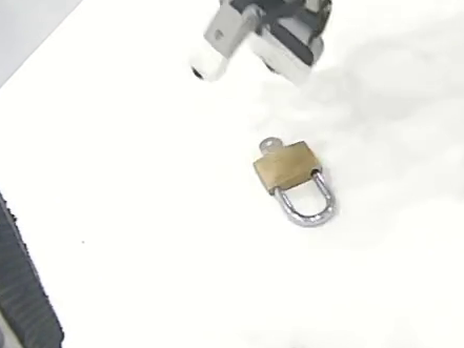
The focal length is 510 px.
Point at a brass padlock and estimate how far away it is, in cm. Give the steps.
Position in the image: (283, 168)
Edge pixels: (275, 197), (319, 162)
Apparent size = sqrt((319 - 275)**2 + (197 - 162)**2) = 56 px
Real size ~ 4.2 cm
Distance from the camera = focal length * real size / apparent size = 510 * 4.2 / 56 = 38.2 cm
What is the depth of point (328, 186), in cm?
37.0
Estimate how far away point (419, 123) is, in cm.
40.0
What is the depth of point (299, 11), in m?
0.321
